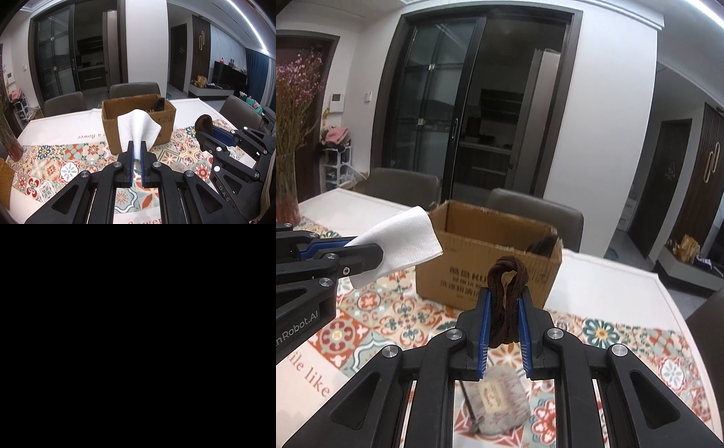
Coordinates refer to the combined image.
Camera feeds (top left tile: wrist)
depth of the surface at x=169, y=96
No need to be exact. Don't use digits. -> one hundred ninety-six centimetres
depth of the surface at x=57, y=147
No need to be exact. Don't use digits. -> thirty-seven centimetres
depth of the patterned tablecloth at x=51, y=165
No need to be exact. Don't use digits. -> twenty-nine centimetres
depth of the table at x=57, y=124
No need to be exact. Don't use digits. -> fifty-two centimetres
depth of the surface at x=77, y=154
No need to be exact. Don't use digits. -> thirty-five centimetres
